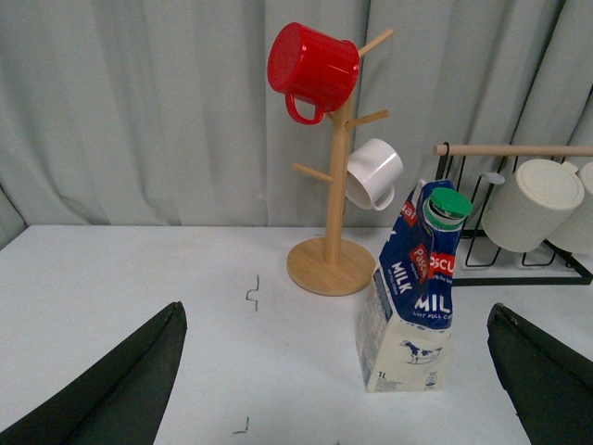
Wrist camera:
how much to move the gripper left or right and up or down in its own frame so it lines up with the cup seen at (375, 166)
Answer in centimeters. It's 9.1 centimetres to the right and 9.4 centimetres down in the gripper's frame.
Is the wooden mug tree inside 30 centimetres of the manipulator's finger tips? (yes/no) no
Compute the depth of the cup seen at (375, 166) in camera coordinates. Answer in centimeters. About 46.2 centimetres from the camera.
